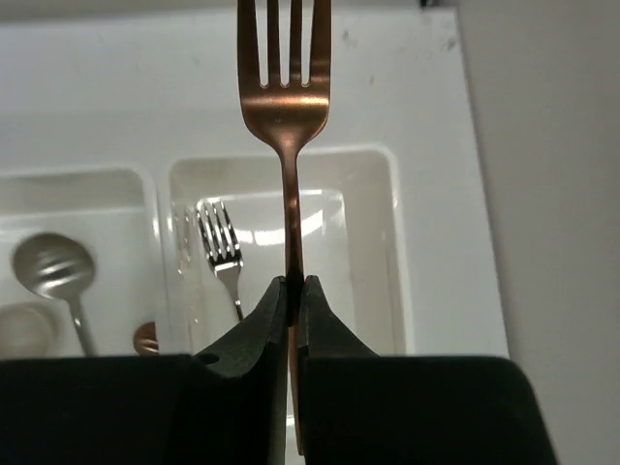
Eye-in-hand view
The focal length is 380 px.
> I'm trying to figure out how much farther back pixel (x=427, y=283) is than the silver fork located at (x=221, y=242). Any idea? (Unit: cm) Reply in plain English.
The offset in depth of pixel (x=427, y=283) relative to the silver fork located at (x=221, y=242) is 4.6cm.
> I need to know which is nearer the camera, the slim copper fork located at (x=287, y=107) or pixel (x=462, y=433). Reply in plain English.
In the comparison between the slim copper fork located at (x=287, y=107) and pixel (x=462, y=433), the closer to the camera is pixel (x=462, y=433).
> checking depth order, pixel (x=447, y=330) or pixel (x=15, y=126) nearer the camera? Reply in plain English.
In the depth comparison of pixel (x=447, y=330) and pixel (x=15, y=126), the closer one is pixel (x=15, y=126).
